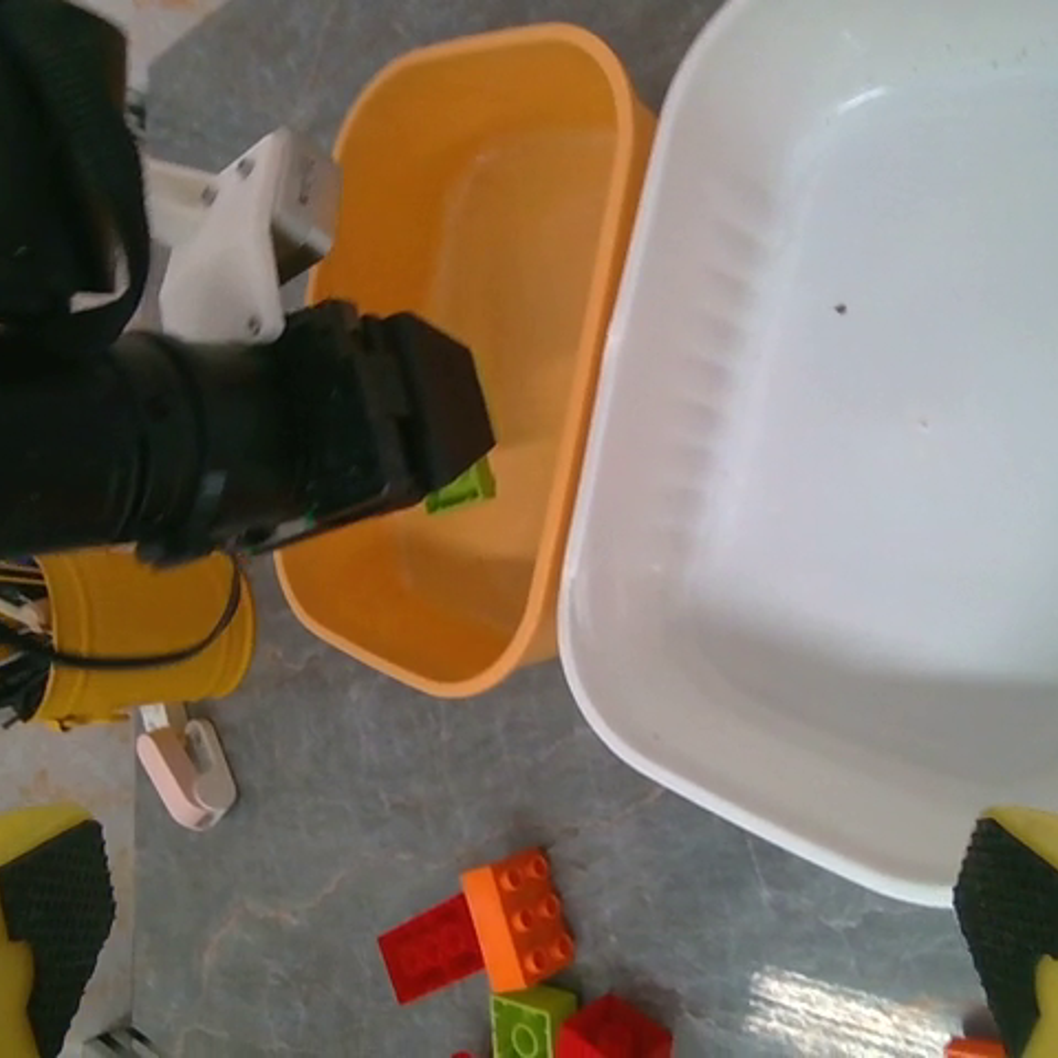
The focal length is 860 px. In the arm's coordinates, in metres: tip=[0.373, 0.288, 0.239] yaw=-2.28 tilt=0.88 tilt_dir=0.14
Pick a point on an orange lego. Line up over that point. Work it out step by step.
Orange lego: at (516, 913)
Spot straight below the gripper: (1019, 683)
Error right in the picture: about -0.178 m
Error up in the picture: about -0.101 m
Picture right, in the arm's axes = (cos(yaw), sin(yaw)) = (cos(-2.28), sin(-2.28)) = (-0.651, -0.759)
Picture up, in the arm's axes = (-sin(yaw), cos(yaw)) = (0.759, -0.651)
Move = error right * picture right + error up * picture up = -0.178 * (-0.651, -0.759) + (-0.101) * (0.759, -0.651) = (0.039, 0.201) m
New position = tip + move = (0.373, 0.288) + (0.039, 0.201) = (0.412, 0.489) m
Length of the move = sqrt(0.039^2 + 0.201^2) = 0.205 m
Lined up before the move (within 0.02 m)? 0.205 >= 0.02, so no
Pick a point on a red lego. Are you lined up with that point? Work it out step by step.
Red lego: at (435, 948)
Spot straight below the gripper: (1019, 683)
Error right in the picture: about -0.232 m
Error up in the picture: about -0.132 m
Picture right, in the arm's axes = (cos(yaw), sin(yaw)) = (cos(-2.28), sin(-2.28)) = (-0.651, -0.759)
Picture up, in the arm's axes = (-sin(yaw), cos(yaw)) = (0.759, -0.651)
Move = error right * picture right + error up * picture up = -0.232 * (-0.651, -0.759) + (-0.132) * (0.759, -0.651) = (0.051, 0.262) m
New position = tip + move = (0.373, 0.288) + (0.051, 0.262) = (0.424, 0.550) m
Length of the move = sqrt(0.051^2 + 0.262^2) = 0.267 m
Lined up (within 0.02 m)? 0.267 >= 0.02, so no
